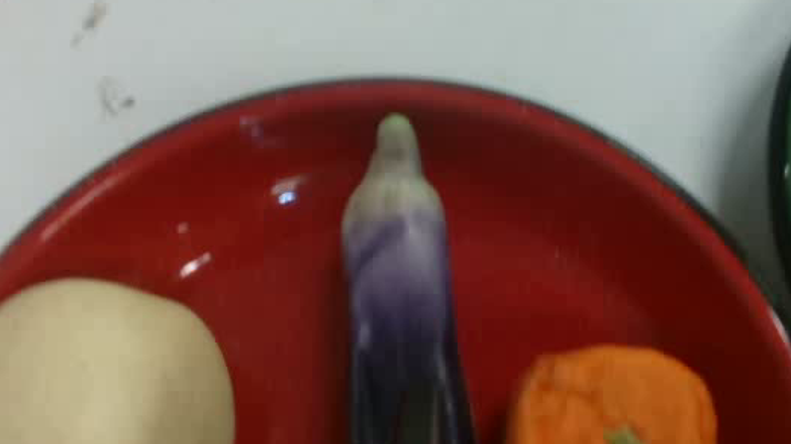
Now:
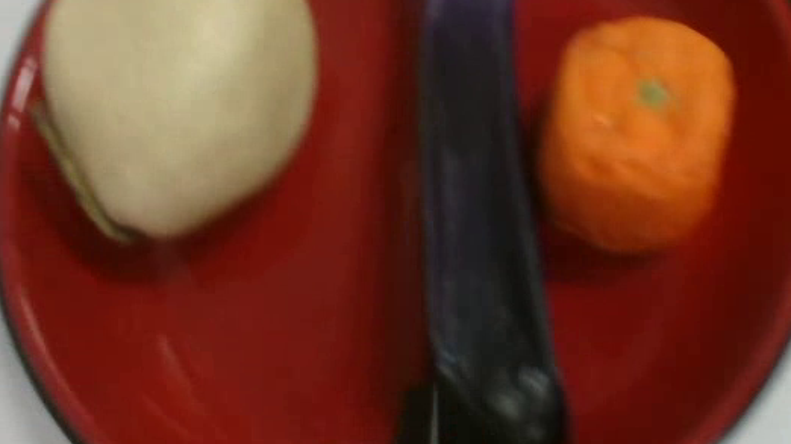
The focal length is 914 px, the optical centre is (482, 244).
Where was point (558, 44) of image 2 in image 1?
[511, 343]
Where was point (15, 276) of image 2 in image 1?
out of view
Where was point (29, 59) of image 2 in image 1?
out of view
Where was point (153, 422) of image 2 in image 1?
out of view
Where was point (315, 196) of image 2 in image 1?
out of view
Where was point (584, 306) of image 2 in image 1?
out of view
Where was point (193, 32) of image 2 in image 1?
[71, 437]
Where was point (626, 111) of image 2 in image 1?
out of view
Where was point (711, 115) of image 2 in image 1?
out of view
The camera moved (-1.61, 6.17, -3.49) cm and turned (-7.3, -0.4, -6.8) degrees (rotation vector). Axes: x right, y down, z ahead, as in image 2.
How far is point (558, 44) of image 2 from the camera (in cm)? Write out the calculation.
Same point in image 1: (511, 343)
Lens distortion: small
Without the rotation = (511, 343) rotated by (7.3, 0.4, 6.8) degrees = (512, 230)
Shift in y = 230 - 44 = 186 px
Pixels from centre = 230 - 244 = -14 px
Depth = (focal length · move down - pixels from centre · move ahead) / shift = (914 · 6.17 - (-14) · (-3.49)) / 186 = (5639.38 - 48.86) / 186 = 5590.52 / 186 = 30.1 cm
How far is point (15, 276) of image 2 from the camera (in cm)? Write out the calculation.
Same point in image 1: out of view, so can't triangulate
Estimated depth ≈ 25.8 cm
